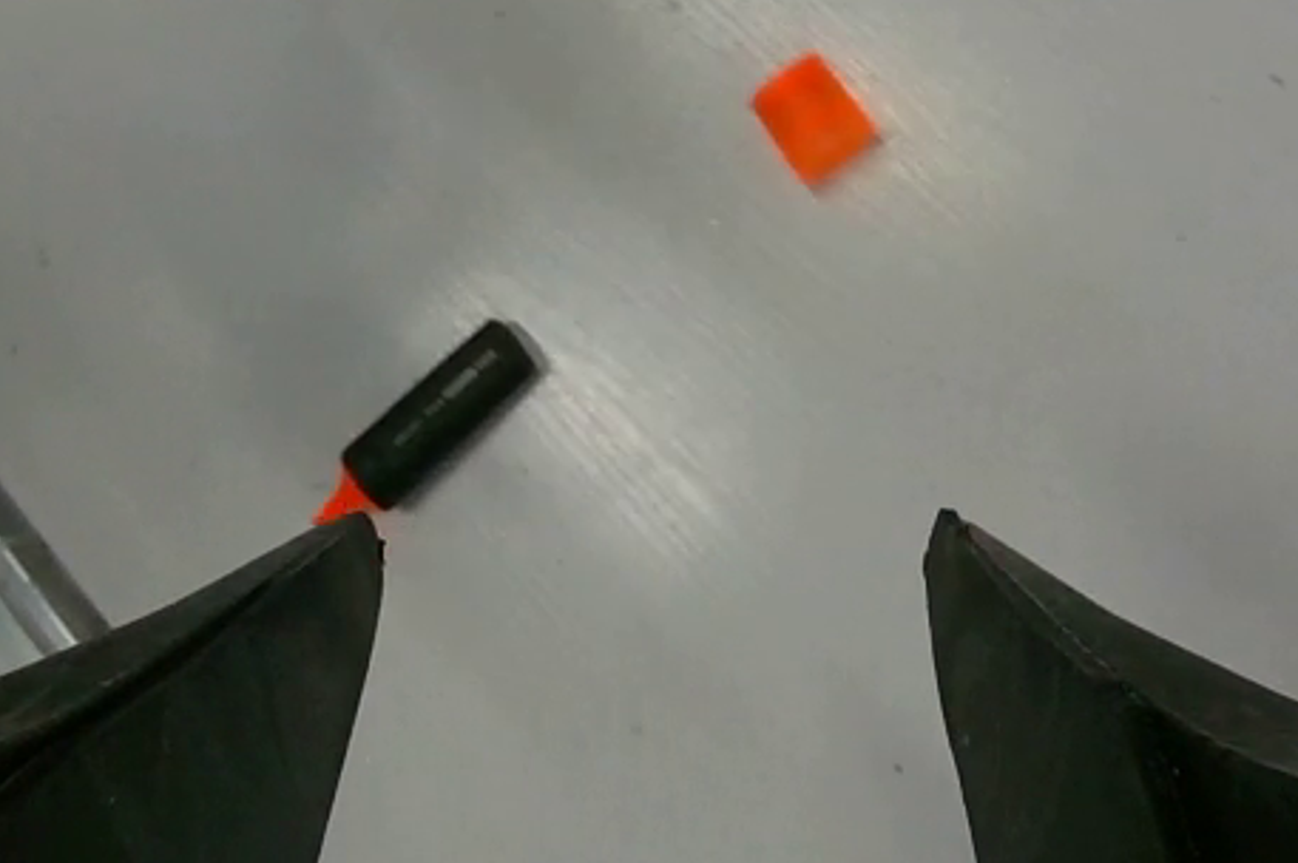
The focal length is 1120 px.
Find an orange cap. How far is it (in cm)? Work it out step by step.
Pixel: (819, 126)
Edges: (778, 73), (845, 161)
Size in the image = sqrt((845 - 778)^2 + (161 - 73)^2) = 111 px
True size: about 3.4 cm
Depth = focal length * true size / size in the image = 1120 * 3.4 / 111 = 34.3 cm
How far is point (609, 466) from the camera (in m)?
0.37
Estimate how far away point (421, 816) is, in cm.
39.0
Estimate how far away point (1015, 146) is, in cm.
32.6
